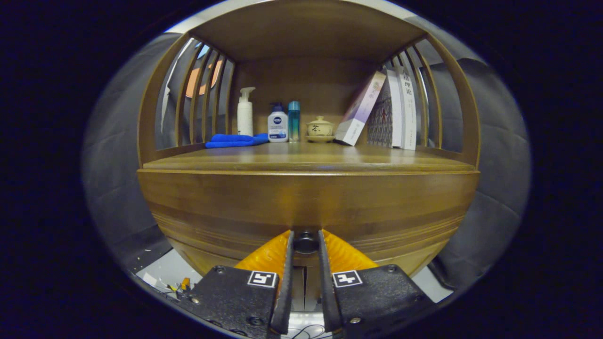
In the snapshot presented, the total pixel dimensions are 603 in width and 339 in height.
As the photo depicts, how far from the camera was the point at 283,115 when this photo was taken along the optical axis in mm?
412

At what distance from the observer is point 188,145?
259 mm

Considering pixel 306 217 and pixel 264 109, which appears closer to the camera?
pixel 306 217

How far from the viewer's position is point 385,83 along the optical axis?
278 millimetres

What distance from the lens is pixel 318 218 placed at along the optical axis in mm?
146

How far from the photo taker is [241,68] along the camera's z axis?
0.379m

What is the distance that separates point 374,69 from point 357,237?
0.592 meters

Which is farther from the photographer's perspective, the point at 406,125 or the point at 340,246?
the point at 406,125

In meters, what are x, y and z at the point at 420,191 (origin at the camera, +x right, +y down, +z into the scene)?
(0.129, 0.021, 0.138)

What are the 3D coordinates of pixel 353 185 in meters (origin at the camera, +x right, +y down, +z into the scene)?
(0.044, 0.011, 0.136)

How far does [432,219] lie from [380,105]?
34.0 cm

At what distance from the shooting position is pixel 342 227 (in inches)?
5.88

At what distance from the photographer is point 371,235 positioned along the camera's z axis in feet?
0.504

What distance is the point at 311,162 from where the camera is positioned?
0.464ft

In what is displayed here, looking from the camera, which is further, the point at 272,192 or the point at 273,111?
the point at 273,111

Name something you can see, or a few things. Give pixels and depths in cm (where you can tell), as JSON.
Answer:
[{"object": "slim blue bottle", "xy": [294, 120], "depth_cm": 42.3}, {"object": "countertop", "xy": [306, 157]}, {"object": "drawer", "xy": [235, 212], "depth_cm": 14.6}, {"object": "white pump bottle", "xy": [245, 113], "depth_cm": 37.0}, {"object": "wooden cabinet", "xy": [308, 202], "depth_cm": 14.2}, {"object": "folded blue cloth", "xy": [235, 140], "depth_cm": 33.2}]

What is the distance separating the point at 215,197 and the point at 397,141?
37.5cm
